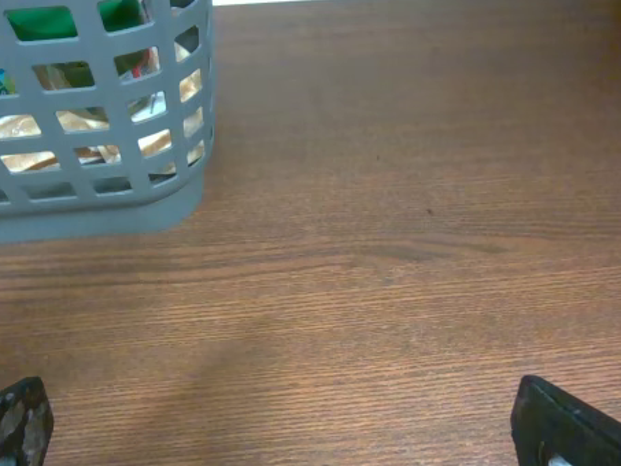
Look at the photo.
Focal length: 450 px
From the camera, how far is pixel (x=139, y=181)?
about 248 millimeters
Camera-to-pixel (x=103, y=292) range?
about 254 millimeters
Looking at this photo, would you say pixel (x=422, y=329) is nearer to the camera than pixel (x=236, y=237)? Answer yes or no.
yes
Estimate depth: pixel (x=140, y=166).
about 239 millimeters
